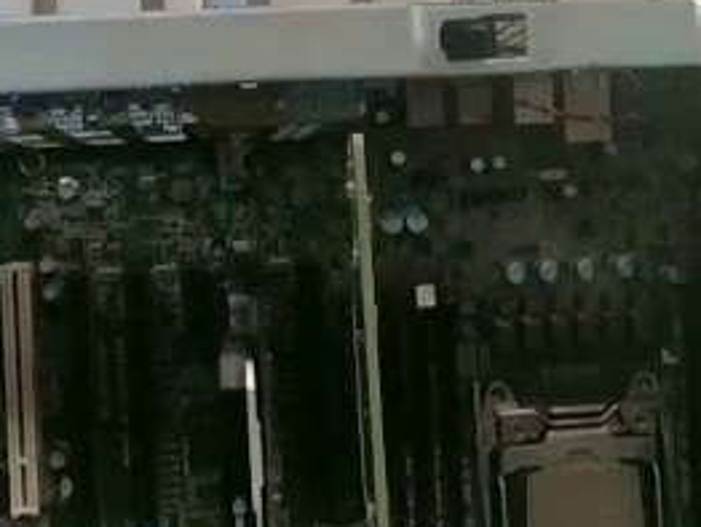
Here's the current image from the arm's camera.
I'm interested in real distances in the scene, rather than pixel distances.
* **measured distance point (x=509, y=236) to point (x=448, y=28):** 169 millimetres.
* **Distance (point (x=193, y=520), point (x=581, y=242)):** 173 millimetres.
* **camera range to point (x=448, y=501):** 396 millimetres.
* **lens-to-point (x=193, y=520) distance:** 384 millimetres.
